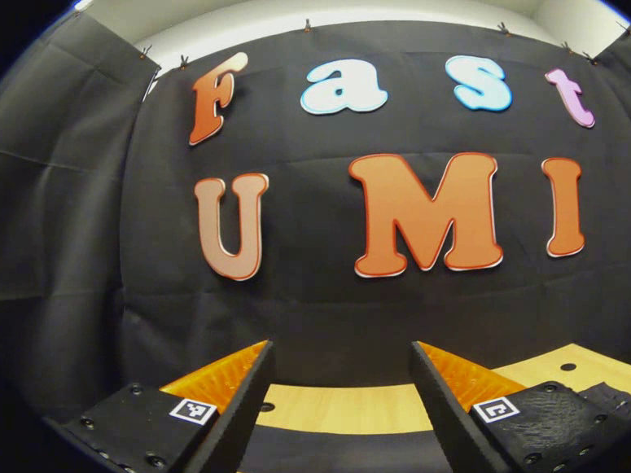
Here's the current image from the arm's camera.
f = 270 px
What distance is there between the wooden table at (341, 409) and the black cloth wall at (341, 309)?
(A) 582 mm (B) 295 mm
B
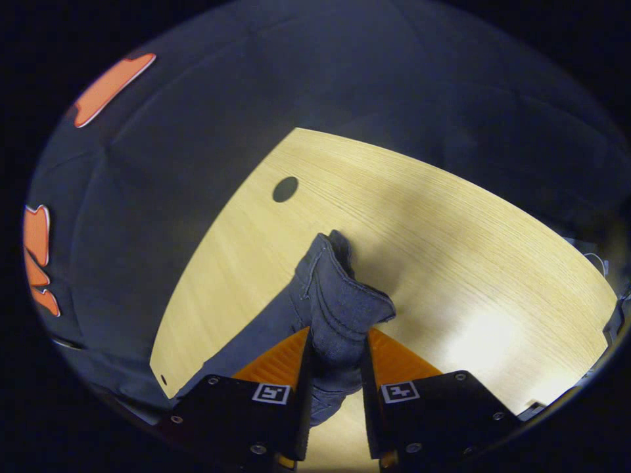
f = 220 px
What distance is there between point (256, 182) and the jeans at (331, 296)?
(A) 322 mm (B) 158 mm
A
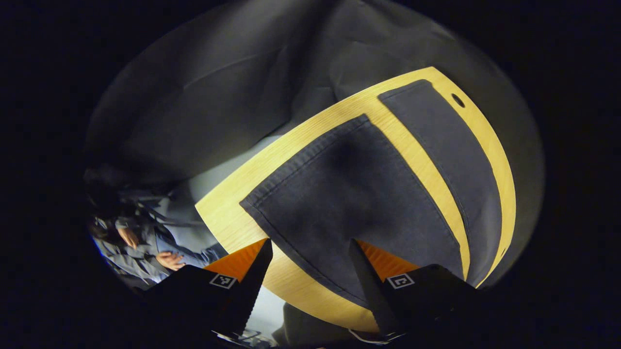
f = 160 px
What distance is there between point (367, 229) and the wooden table at (228, 218)?
(A) 93 mm (B) 46 mm (C) 188 mm
C
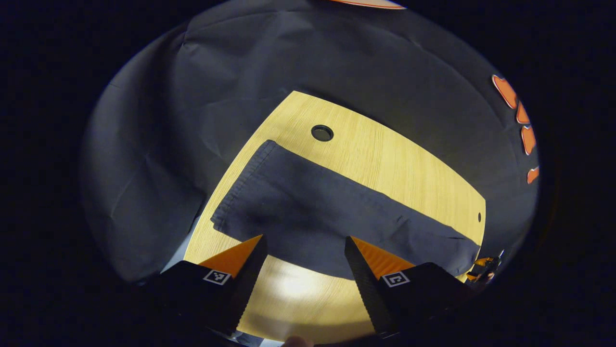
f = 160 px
What distance is there between the jeans at (313, 211) and point (292, 140)?
(A) 781 mm (B) 477 mm (C) 291 mm (D) 178 mm
D
